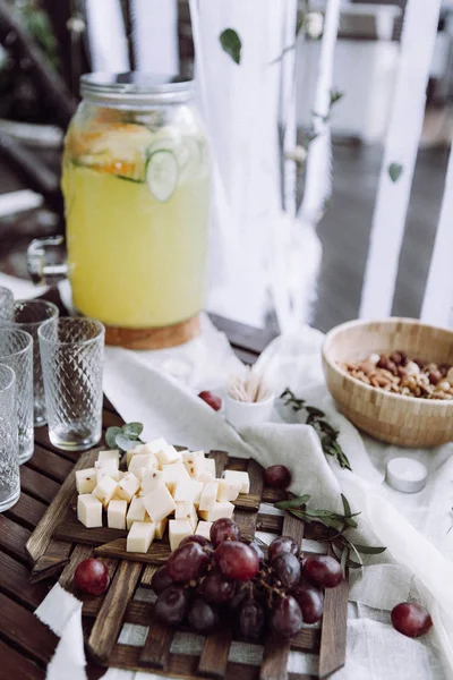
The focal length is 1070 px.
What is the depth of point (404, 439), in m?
1.006
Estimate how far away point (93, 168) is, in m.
1.093
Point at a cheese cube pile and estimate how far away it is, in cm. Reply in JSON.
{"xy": [157, 493], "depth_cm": 88.7}
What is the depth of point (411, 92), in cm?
114.2
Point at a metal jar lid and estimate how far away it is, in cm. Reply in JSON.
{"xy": [135, 88], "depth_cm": 106.1}
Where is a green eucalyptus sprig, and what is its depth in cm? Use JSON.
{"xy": [334, 529], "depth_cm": 91.6}
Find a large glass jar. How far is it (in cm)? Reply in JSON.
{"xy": [137, 201], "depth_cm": 109.9}
